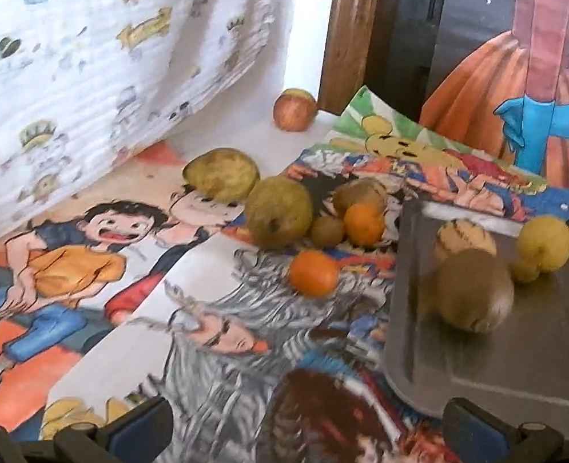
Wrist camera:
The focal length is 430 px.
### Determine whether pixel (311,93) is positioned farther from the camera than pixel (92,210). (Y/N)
Y

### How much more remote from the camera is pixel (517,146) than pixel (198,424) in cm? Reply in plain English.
65.8 cm behind.

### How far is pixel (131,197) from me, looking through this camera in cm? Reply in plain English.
Roughly 39.4 cm.

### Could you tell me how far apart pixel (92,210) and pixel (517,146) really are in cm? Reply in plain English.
About 85.6 cm, straight-line.

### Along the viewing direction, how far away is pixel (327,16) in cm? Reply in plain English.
I'd say 67.5 cm.

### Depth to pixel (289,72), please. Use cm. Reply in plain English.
Pixel (289,72) sits about 74.4 cm away.

